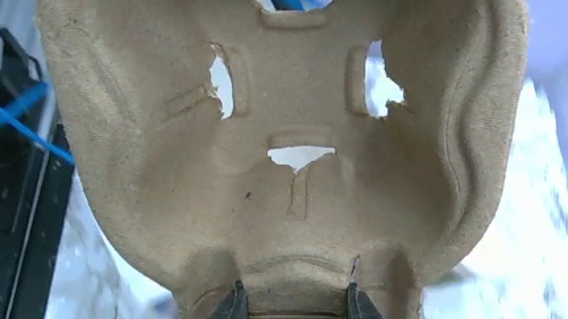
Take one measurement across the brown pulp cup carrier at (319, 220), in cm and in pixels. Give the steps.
Actual span ~ 10.0 cm
Opposite edges: (98, 220), (490, 220)
Span in the image = 490 - 98 = 392 px
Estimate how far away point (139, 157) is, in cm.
12.7
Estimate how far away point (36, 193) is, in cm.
57.1
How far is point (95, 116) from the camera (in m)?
0.12
